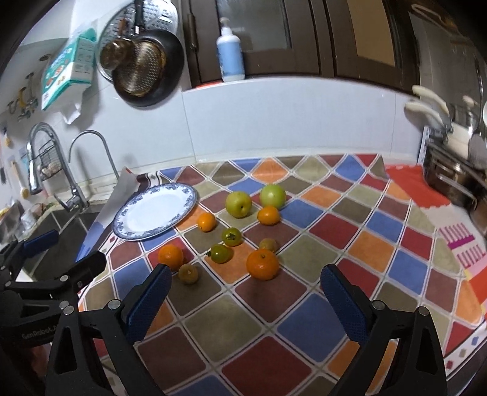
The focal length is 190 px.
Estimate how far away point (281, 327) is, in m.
0.18
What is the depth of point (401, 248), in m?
0.23
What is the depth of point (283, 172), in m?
0.46
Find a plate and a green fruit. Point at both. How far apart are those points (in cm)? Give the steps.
Plate: at (156, 209), depth ~ 40.6 cm
Green fruit: at (230, 235), depth ~ 28.0 cm
Offset in the image plane ~ 19.2 cm
Depth offset = 40.6 - 28.0 = 12.6 cm
Straight-line distance = sqrt(offset in the image plane**2 + depth offset**2) = sqrt(19.2**2 + 12.6**2) = 23.0 cm
